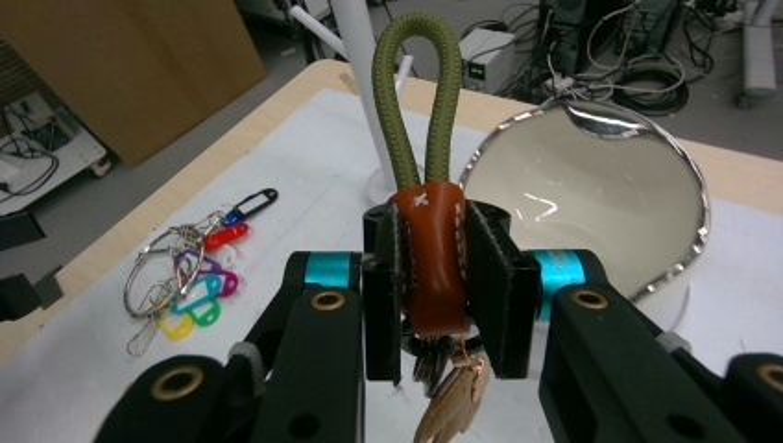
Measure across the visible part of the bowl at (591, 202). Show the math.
True span ≈ 12.3 cm
Edges: (488, 138), (706, 239)
Span in pixels = √((706 - 488)² + (239 - 138)²) = 240 px
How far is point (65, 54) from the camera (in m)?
1.387
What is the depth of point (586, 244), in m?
0.280
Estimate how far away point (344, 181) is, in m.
0.398
